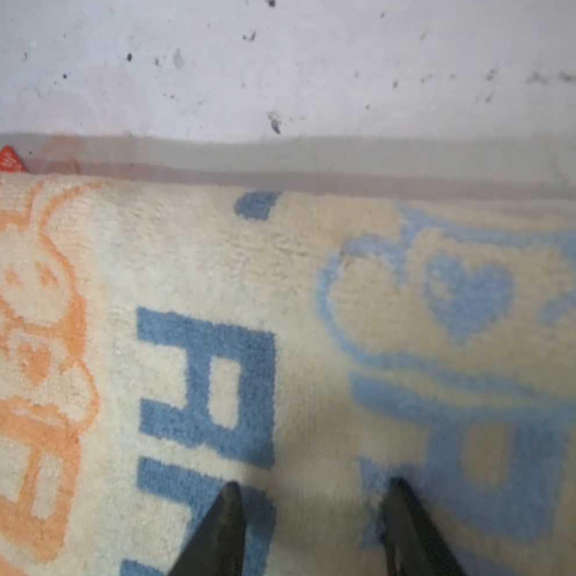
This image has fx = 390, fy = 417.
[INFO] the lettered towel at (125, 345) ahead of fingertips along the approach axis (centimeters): 2.5
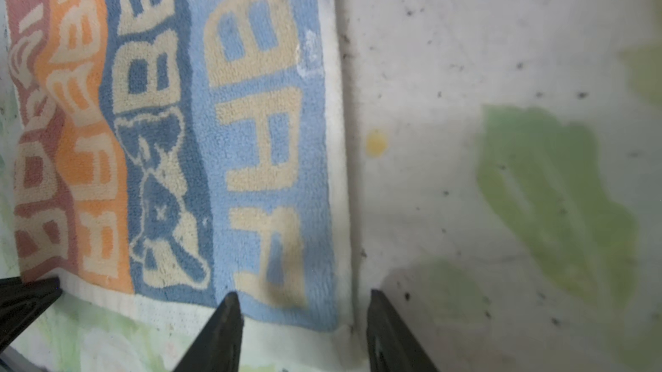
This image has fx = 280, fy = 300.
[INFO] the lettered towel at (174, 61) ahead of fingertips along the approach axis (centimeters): 7.3
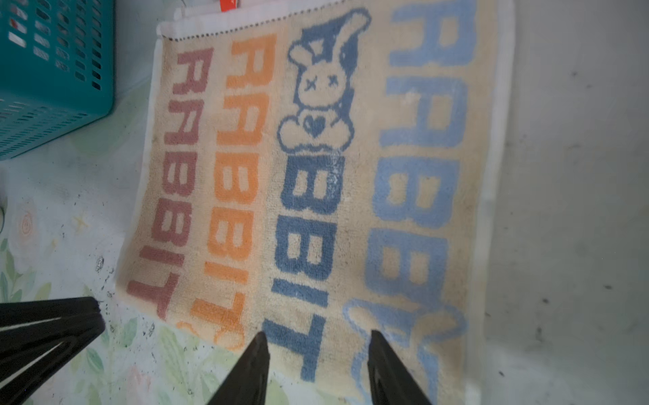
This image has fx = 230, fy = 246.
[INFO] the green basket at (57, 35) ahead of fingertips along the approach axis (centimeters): 18.4
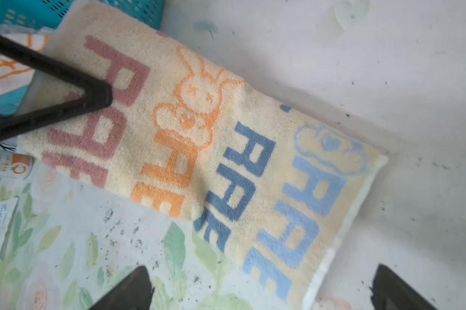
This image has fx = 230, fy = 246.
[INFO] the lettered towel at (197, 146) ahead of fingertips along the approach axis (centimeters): 11.5
